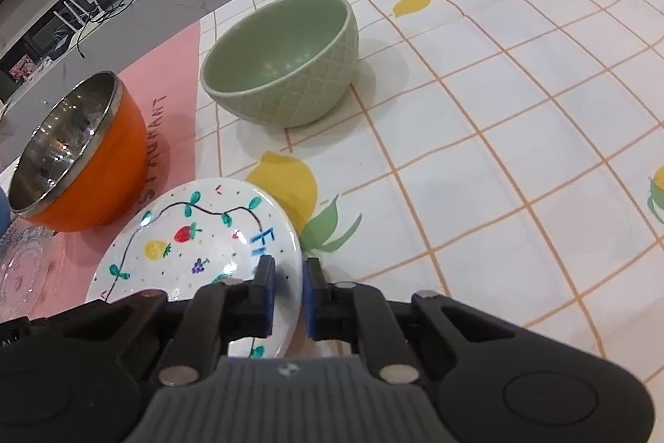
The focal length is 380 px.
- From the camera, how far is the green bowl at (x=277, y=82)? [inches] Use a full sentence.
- The z-distance from the camera to the green bowl at (x=277, y=82) is 6.5 in.
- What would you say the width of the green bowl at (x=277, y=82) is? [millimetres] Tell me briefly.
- Measured across, the green bowl at (x=277, y=82) comes to 80 mm.
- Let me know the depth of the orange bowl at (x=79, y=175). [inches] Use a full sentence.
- The orange bowl at (x=79, y=175) has a depth from the camera of 7.4 in.
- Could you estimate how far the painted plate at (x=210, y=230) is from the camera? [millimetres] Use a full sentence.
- Looking through the camera, the painted plate at (x=210, y=230) is about 183 mm away.
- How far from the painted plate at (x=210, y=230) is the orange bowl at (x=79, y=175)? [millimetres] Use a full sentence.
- The 3D distance between the orange bowl at (x=79, y=175) and the painted plate at (x=210, y=230) comes to 84 mm.
